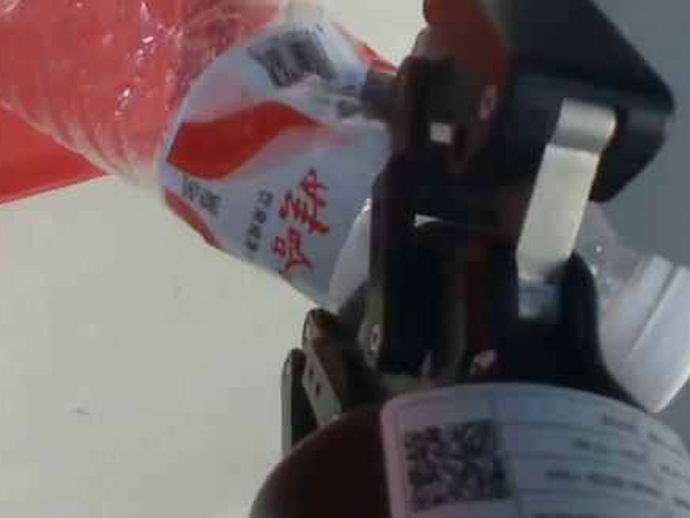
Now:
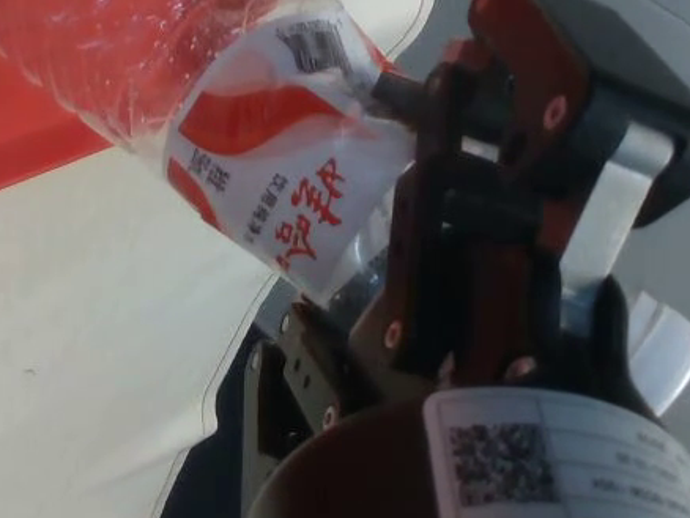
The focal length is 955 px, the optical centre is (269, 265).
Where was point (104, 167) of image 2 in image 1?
[126, 198]
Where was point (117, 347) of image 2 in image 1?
[186, 394]
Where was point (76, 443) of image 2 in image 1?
[157, 495]
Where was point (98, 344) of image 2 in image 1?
[160, 388]
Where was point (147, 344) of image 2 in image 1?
[223, 395]
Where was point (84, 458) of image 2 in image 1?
[171, 515]
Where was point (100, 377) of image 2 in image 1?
[171, 425]
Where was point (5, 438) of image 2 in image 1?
[67, 478]
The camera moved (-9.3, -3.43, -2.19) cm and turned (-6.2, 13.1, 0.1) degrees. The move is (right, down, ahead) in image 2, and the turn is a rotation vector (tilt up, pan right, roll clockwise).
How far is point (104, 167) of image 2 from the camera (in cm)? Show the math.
Same point in image 1: (126, 198)
Lens distortion: small
Without the rotation = (126, 198) rotated by (6.2, -13.1, -0.1) degrees = (-114, 85)
Parallax in x = -114 - 104 = -218 px
Pixels from centre = -114 - 269 = -383 px
Depth = (focal length · move right - pixels from centre · move ahead) / parallax = (955 · (-9.3) - (-383) · (-2.19)) / (-218) = (-8881.5 - 838.77) / (-218) = -9720.27 / (-218) = 44.6 cm
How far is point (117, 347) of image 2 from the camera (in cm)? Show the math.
Same point in image 1: (186, 394)
Lens distortion: small
Without the rotation = (186, 394) rotated by (6.2, -13.1, -0.1) degrees = (-41, 293)
Parallax in x = -41 - 117 = -158 px
Pixels from centre = -41 - 269 = -310 px
Depth = (focal length · move right - pixels from centre · move ahead) / parallax = (955 · (-9.3) - (-310) · (-2.19)) / (-158) = (-8881.5 - 678.9) / (-158) = -9560.4 / (-158) = 60.5 cm
